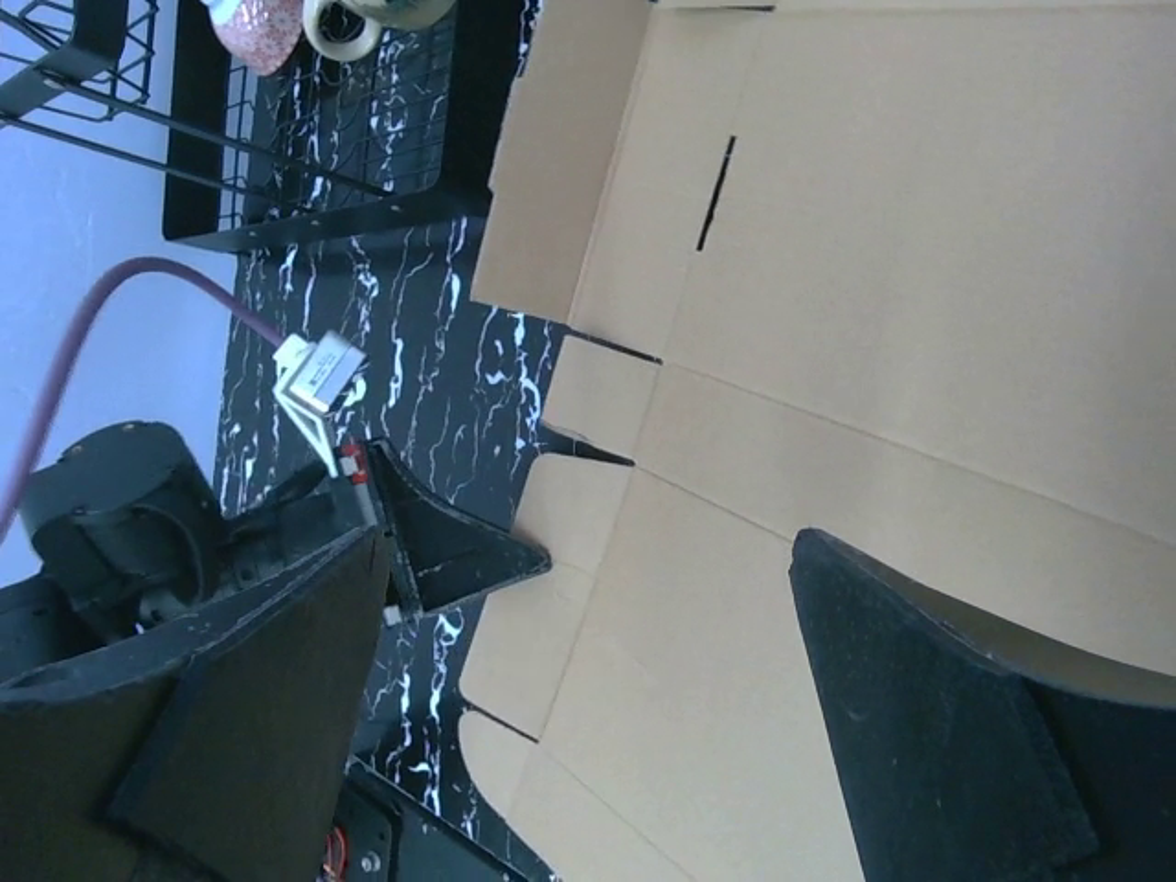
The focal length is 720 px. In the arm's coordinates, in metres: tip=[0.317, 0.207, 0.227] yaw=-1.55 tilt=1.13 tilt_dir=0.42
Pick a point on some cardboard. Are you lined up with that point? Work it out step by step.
Cardboard: at (875, 225)
Where the gripper would land if lowered straight down: (902, 535)
Offset right in the picture ≈ -0.002 m
Offset up in the picture ≈ 0.139 m
Picture right, in the arm's axes = (cos(yaw), sin(yaw)) = (cos(-1.55), sin(-1.55)) = (0.021, -1.000)
Picture up, in the arm's axes = (-sin(yaw), cos(yaw)) = (1.000, 0.021)
Move = offset right × picture right + offset up × picture up = -0.002 × (0.021, -1.000) + 0.139 × (1.000, 0.021) = (0.139, 0.005) m
New position = tip + move = (0.317, 0.207) + (0.139, 0.005) = (0.456, 0.212) m
Distance to move = √(0.139² + 0.005²) = 0.139 m
Lined up (within 0.02 m)? 0.139 ≥ 0.02, so no
